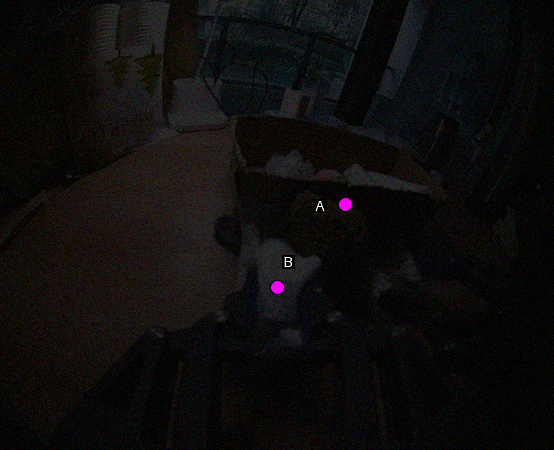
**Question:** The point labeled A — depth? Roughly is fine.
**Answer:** I'd say 148 millimetres.

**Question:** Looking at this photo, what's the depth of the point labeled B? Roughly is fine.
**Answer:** I'd estimate 101 millimetres.

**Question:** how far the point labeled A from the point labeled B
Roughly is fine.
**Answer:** Best guess: 82 millimetres.

